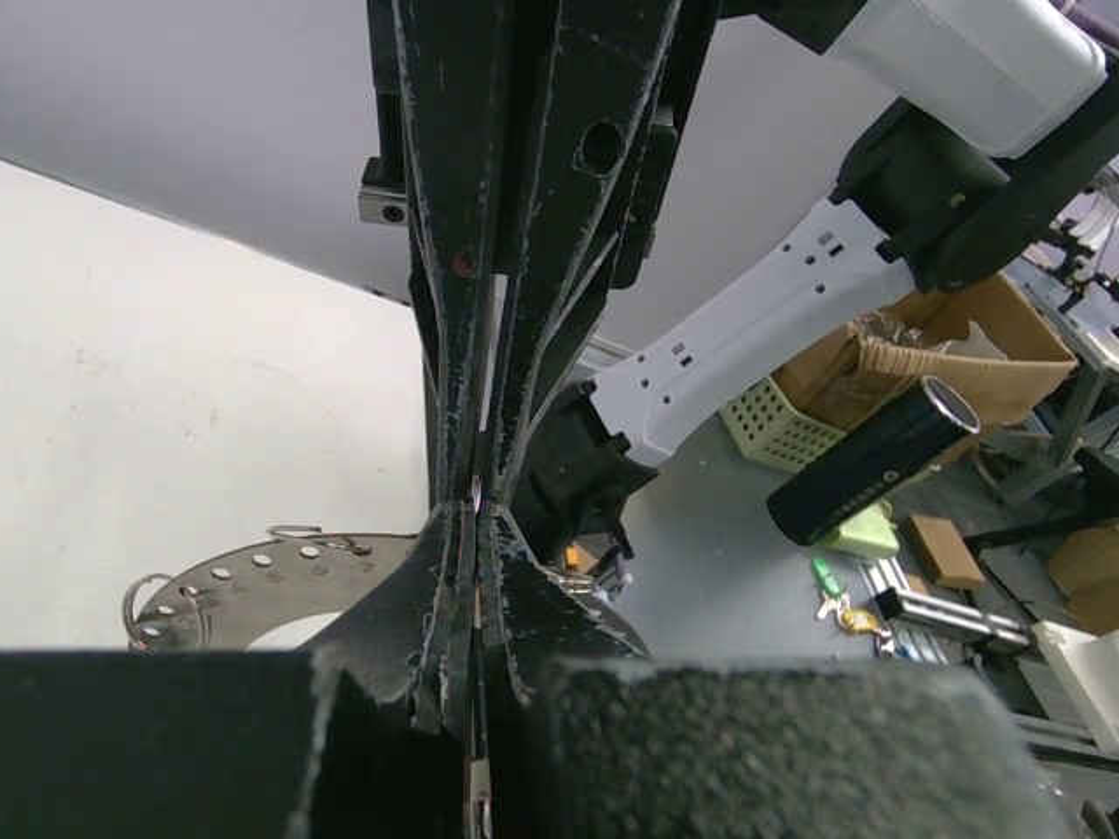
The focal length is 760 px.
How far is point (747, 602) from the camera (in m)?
0.712
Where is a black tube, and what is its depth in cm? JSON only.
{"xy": [925, 420], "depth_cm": 70.7}
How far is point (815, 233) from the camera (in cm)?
45.1
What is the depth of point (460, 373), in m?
0.156
